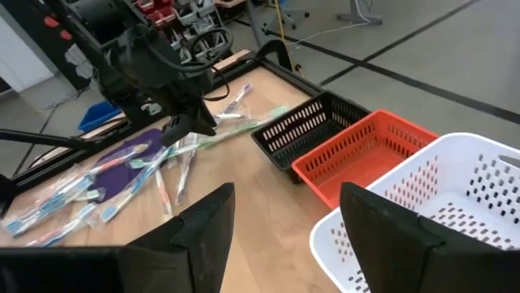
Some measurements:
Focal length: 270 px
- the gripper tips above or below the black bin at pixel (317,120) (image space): below
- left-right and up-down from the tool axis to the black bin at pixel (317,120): right: 87 millimetres; down: 61 millimetres
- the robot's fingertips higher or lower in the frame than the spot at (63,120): lower
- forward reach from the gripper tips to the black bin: 353 millimetres
